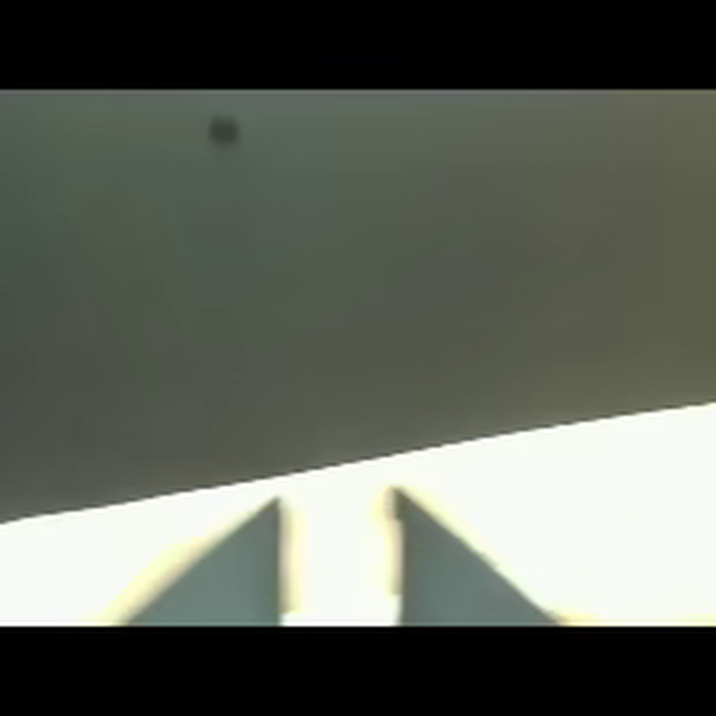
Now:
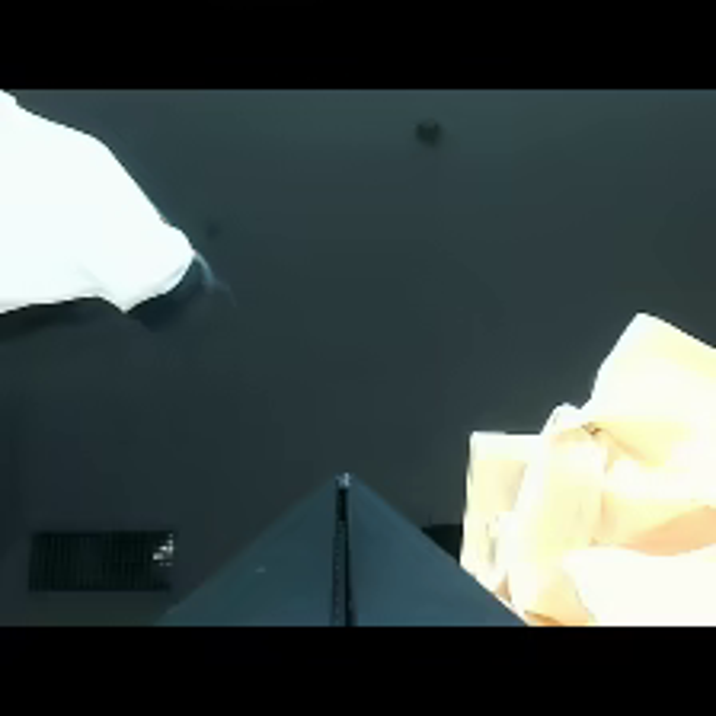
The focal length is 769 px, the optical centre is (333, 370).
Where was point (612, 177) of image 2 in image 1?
[340, 225]
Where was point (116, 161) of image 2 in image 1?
out of view
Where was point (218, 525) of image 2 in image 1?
out of view
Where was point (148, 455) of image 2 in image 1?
out of view
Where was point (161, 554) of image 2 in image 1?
out of view
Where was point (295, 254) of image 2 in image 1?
out of view
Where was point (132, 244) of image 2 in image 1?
out of view
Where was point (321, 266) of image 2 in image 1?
out of view
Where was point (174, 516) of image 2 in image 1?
out of view
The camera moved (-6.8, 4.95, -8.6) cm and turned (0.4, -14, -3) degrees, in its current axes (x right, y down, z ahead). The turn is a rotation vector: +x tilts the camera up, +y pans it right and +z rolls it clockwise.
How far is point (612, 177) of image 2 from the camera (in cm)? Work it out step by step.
Match in image 1: (340, 225)
Lens distortion: small
Without the rotation = (340, 225) rotated by (-0.4, 14, 3) degrees = (540, 231)
Shift in x = 540 - 612 = -72 px
Pixels from centre = 540 - 333 = 207 px
Depth = (focal length * move right - pixels from centre * move ahead) / shift = (769 * (-6.8) - 207 * (-8.6)) / (-72) = (-5229.2 - (-1780.2)) / (-72) = -3449 / (-72) = 47.9 cm
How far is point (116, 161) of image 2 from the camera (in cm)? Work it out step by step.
Match in image 1: out of view, so can't triangulate
Estimated depth: about 54.2 cm
